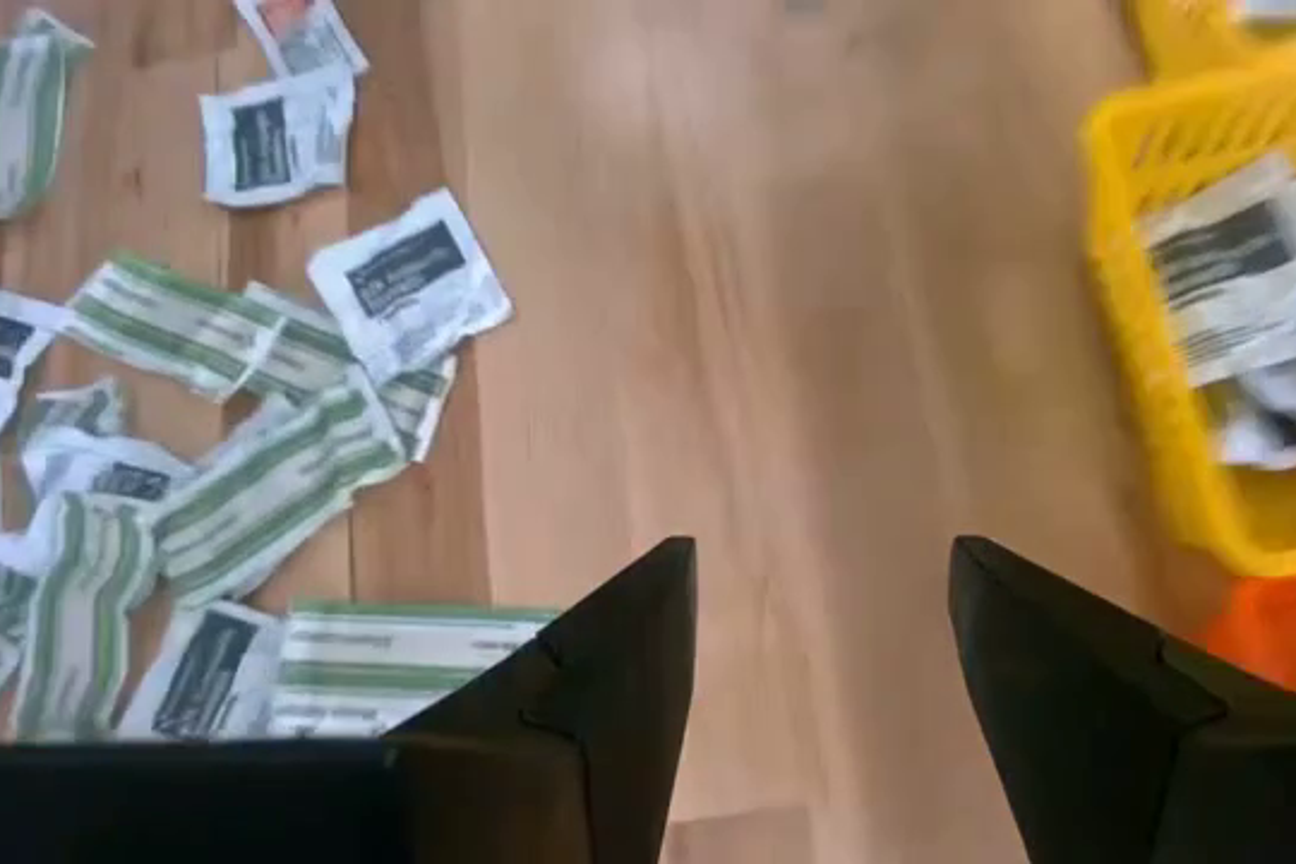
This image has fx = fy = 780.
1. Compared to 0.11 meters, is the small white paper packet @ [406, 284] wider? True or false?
False
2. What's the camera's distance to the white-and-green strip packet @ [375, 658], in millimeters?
223
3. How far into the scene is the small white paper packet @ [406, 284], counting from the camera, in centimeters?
26
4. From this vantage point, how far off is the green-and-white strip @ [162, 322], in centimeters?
26
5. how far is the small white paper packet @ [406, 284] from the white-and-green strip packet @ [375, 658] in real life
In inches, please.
5
